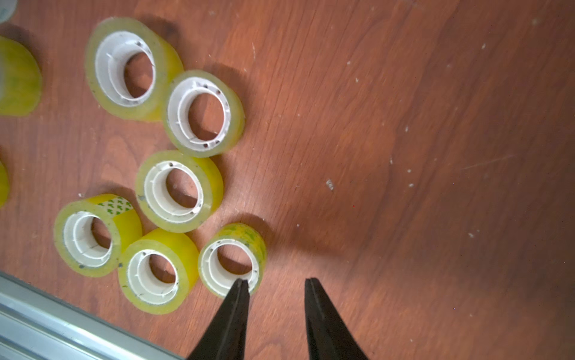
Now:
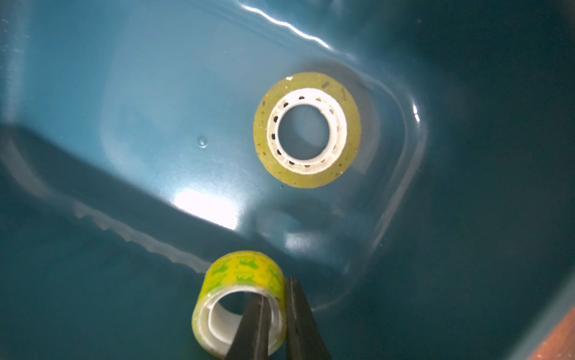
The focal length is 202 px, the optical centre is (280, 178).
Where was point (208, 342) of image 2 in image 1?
moved
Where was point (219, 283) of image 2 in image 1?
moved
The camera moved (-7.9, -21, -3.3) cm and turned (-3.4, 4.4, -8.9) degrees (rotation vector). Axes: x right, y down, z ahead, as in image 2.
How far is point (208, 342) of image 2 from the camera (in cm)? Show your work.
Same point in image 1: it moved, so can't triangulate
Estimated depth ≈ 8.9 cm
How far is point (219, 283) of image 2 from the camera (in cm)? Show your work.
Same point in image 1: it moved, so can't triangulate
Estimated depth ≈ 8.1 cm
